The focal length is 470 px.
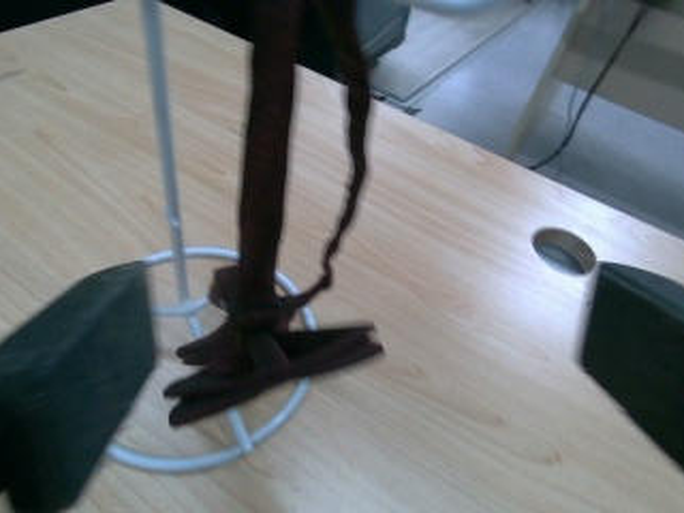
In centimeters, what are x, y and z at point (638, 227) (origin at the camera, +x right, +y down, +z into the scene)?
(24.1, -2.4, 38.3)

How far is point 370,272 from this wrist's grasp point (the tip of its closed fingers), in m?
0.20

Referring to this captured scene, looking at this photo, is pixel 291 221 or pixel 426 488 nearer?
pixel 426 488

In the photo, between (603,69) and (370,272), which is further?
(603,69)

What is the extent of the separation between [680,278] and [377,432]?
26.8cm

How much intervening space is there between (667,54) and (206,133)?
132.4cm

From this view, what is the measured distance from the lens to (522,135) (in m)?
1.60

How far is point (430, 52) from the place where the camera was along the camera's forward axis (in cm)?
230.3

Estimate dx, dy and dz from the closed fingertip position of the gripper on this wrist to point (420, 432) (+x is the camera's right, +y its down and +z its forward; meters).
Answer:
(0.034, 0.083, 0.127)

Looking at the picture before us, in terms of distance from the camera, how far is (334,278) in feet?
0.98

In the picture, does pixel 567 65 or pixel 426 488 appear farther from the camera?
pixel 567 65

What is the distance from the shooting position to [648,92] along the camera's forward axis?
50.29 inches

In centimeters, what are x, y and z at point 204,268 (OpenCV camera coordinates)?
(-8.7, 0.7, 29.0)

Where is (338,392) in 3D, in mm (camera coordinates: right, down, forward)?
(-2, 73, 249)

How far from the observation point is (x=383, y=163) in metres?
0.39

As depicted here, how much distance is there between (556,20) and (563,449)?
322.9 cm

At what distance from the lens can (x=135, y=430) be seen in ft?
0.72

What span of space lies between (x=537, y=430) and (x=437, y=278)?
0.353 feet

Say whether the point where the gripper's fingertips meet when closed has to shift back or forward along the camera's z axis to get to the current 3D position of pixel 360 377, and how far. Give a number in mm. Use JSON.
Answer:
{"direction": "forward", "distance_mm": 143}

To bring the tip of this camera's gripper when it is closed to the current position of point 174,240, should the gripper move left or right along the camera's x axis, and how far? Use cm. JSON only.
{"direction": "left", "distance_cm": 8.0}

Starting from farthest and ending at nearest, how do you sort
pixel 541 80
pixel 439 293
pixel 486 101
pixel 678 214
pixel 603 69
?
pixel 486 101 > pixel 678 214 > pixel 541 80 > pixel 603 69 > pixel 439 293

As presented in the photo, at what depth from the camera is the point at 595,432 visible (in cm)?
25.4

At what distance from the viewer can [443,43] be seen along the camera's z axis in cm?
238.7

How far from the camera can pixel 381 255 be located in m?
0.32

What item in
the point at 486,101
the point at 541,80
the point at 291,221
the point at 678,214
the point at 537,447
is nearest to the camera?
the point at 537,447

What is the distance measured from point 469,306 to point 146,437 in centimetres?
20.0

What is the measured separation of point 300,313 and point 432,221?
13.2 cm
